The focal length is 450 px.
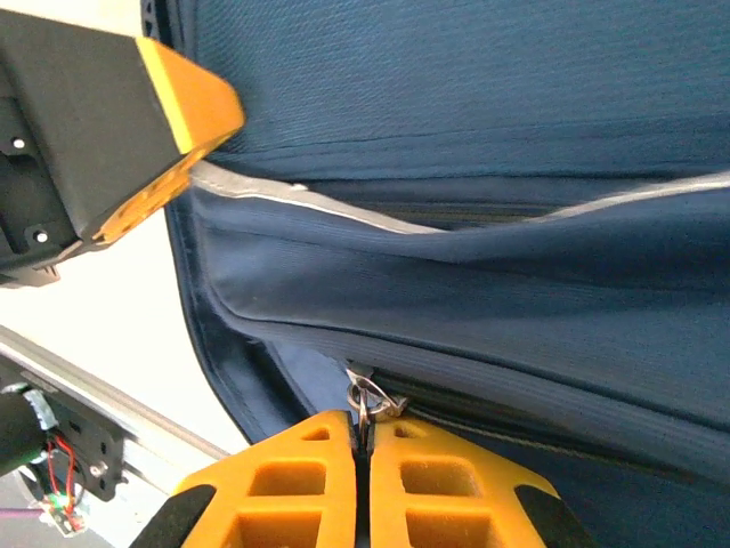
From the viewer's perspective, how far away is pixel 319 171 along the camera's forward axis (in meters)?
0.14

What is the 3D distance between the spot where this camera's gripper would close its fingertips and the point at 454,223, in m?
0.06

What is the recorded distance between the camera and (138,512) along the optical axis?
36.1 cm

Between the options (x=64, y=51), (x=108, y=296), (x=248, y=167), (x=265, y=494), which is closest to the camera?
(x=265, y=494)

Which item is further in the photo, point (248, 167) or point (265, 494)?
point (248, 167)

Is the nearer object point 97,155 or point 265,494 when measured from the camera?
point 265,494

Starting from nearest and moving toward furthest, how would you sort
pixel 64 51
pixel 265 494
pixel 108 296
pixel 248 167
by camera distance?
pixel 265 494 → pixel 64 51 → pixel 248 167 → pixel 108 296

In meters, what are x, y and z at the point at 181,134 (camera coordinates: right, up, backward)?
(-0.053, 0.041, -0.132)

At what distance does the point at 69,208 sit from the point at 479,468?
0.12 metres

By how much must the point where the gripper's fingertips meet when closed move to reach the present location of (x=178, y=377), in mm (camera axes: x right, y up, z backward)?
(-128, -39, -216)

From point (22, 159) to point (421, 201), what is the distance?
10.9cm

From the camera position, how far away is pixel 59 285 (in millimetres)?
349

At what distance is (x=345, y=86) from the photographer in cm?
13.1

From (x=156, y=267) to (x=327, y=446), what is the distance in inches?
10.27

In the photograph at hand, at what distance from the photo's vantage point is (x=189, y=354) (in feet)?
0.98

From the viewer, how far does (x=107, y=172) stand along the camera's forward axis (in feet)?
0.41

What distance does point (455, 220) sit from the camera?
119 millimetres

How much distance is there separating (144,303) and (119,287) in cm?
2.6

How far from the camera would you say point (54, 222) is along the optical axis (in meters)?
0.12

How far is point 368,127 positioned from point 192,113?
0.06m

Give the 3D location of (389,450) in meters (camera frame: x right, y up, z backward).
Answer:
(0.004, -0.029, -0.073)

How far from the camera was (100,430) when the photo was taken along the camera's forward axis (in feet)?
1.15

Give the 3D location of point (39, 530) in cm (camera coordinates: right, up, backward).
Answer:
(-31.6, -25.3, -43.7)

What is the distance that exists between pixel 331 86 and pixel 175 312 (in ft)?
0.71

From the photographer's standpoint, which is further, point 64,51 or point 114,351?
point 114,351

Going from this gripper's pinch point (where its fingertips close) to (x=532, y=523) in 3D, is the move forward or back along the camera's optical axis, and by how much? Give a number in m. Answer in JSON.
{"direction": "back", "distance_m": 0.039}

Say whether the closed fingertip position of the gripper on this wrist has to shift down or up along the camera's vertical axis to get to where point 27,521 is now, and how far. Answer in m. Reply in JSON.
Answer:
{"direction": "down", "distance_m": 0.214}
